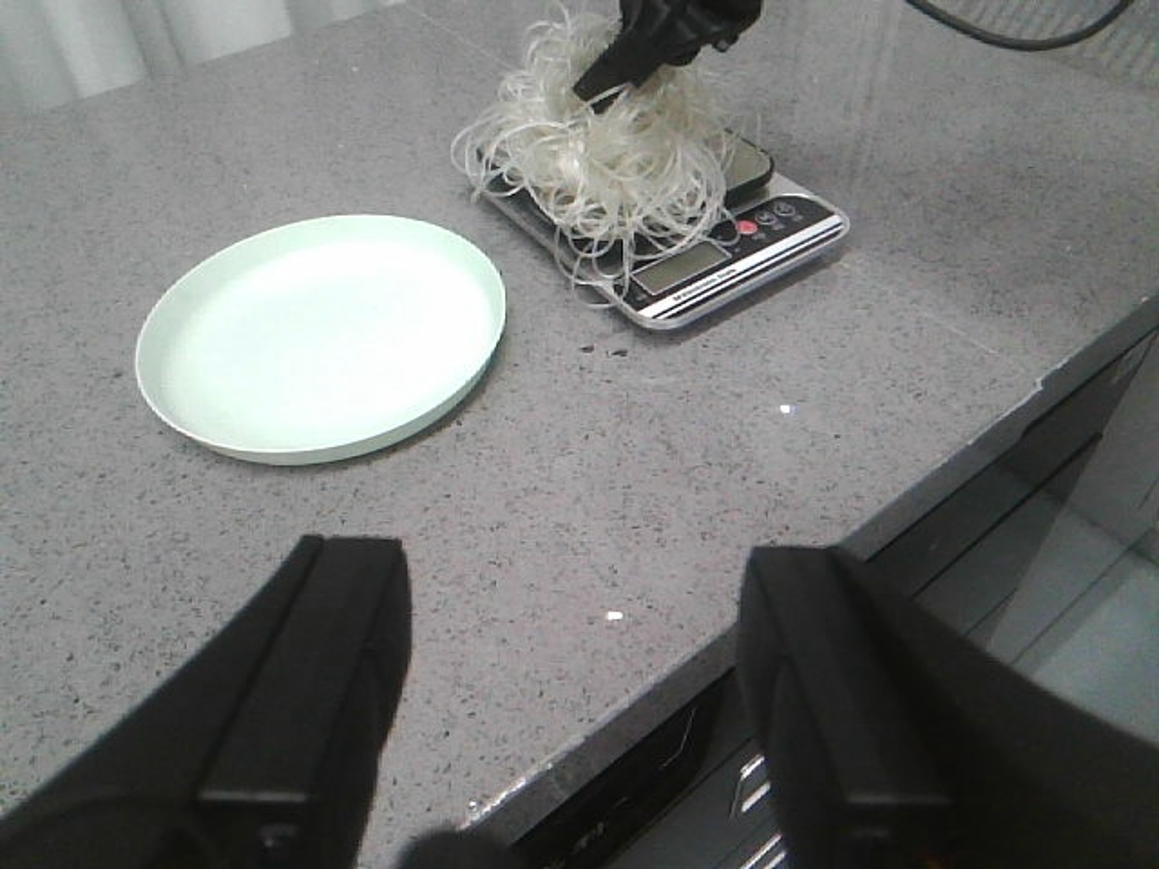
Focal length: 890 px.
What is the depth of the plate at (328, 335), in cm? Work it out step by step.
Actual size ~ 17.9 cm
Edges: (141, 385), (504, 294)
Size in the image = sqrt((504 - 141)**2 + (385 - 294)**2) = 374 px
Distance = focal length * actual size / size in the image = 890 * 17.9 / 374 = 42.6 cm
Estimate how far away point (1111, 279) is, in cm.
48.3
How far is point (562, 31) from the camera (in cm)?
47.7
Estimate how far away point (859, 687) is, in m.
0.088
